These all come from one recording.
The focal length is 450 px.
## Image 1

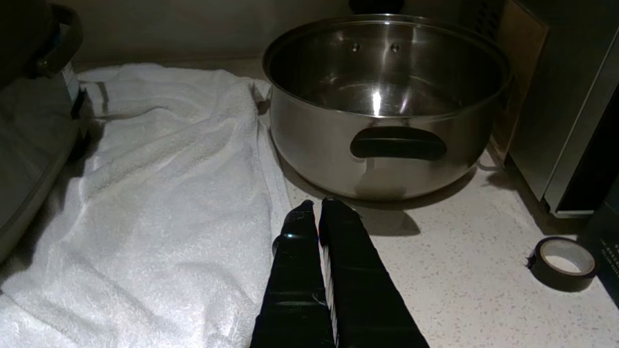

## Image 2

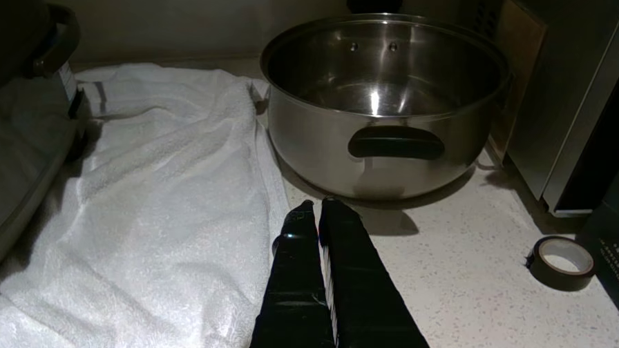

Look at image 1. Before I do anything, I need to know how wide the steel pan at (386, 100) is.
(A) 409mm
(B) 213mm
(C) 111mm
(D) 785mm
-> B
